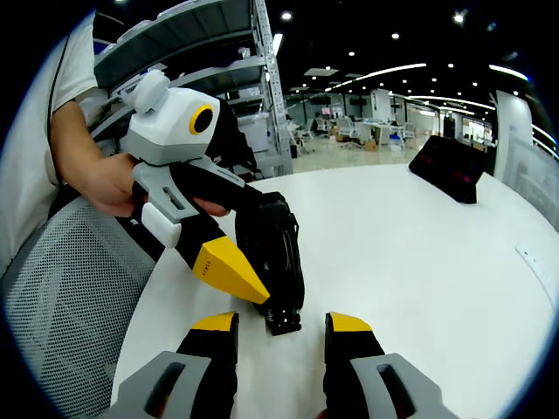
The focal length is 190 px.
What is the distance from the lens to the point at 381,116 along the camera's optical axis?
4.358m

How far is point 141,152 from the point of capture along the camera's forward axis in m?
0.105

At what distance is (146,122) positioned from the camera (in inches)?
3.70

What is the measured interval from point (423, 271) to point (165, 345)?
0.276 meters

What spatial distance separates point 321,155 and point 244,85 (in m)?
2.832

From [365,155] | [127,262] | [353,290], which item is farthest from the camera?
[365,155]

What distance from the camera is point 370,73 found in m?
3.466

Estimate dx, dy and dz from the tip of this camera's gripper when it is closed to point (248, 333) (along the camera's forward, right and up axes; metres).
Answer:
(0.011, -0.033, -0.034)

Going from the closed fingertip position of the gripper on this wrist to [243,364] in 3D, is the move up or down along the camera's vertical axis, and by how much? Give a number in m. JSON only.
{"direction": "down", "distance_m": 0.050}

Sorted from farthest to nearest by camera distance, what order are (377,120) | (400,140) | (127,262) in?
1. (377,120)
2. (400,140)
3. (127,262)

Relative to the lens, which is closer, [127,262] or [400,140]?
[127,262]

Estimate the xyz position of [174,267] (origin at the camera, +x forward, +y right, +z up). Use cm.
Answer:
(22.0, -15.1, -6.4)

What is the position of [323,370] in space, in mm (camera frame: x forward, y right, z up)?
(100, 30, -109)

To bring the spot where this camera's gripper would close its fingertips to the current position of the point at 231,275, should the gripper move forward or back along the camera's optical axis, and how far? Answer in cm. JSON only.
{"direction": "back", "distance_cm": 2.5}

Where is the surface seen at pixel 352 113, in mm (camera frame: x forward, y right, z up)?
(4841, 2204, 3413)

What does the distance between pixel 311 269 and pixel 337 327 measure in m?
0.107

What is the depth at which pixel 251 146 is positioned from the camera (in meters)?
1.033

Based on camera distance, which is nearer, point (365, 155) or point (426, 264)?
point (426, 264)

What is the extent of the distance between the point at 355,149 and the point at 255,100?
293.1 centimetres

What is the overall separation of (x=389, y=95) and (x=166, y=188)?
651.8 cm

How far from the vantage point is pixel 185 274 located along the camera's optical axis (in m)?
0.207

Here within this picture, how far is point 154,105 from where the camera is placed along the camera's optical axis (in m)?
0.091

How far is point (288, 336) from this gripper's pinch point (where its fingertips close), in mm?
32

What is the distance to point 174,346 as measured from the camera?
0.120m

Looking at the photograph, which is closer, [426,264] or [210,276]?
[210,276]

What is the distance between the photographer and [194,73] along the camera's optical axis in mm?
560

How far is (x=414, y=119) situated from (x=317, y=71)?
3.120m
